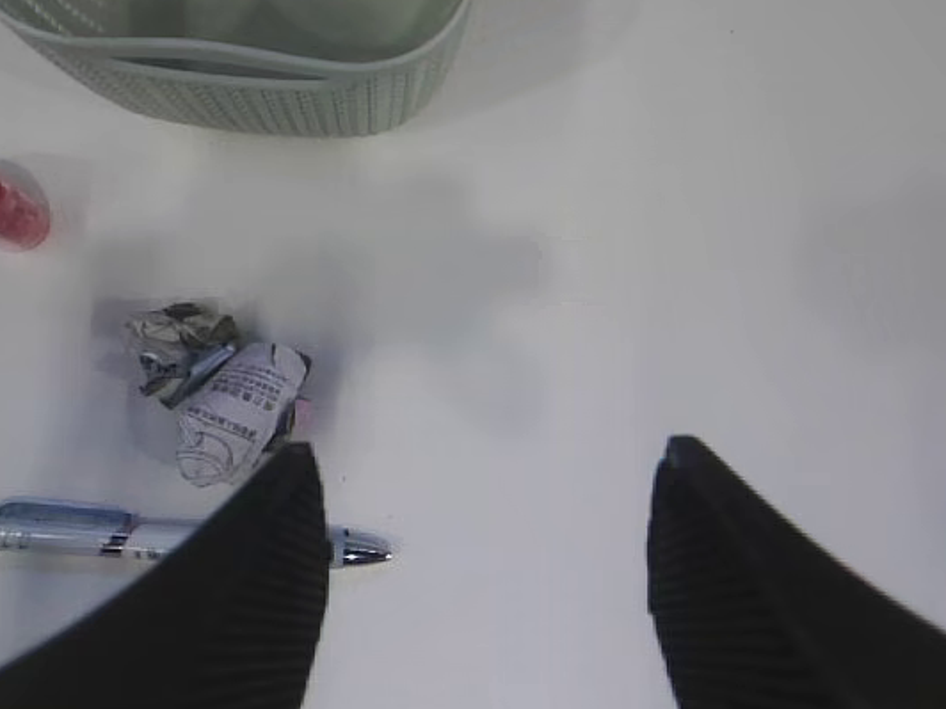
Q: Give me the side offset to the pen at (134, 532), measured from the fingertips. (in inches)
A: left: 4.6
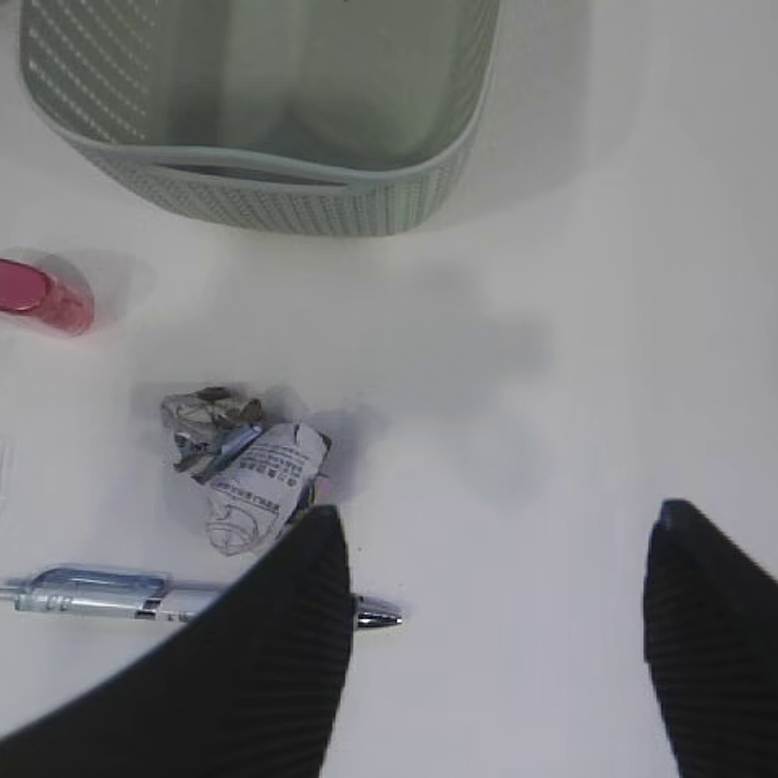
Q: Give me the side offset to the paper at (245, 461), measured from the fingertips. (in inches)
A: left: 3.5
